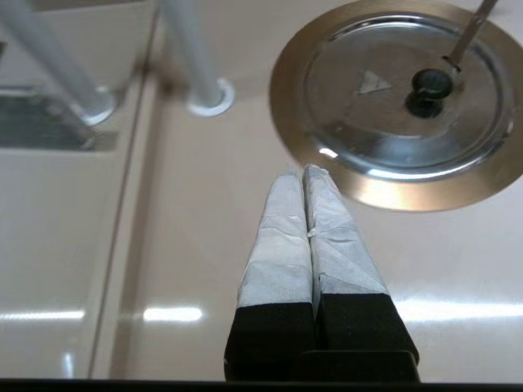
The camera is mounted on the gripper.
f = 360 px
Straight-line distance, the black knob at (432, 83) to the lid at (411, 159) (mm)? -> About 89 mm.
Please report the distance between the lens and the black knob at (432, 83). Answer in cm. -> About 38.1 cm.
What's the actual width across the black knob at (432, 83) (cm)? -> About 3.4 cm.
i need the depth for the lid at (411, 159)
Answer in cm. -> About 37.1 cm.
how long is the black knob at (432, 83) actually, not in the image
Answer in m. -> About 0.056 m.
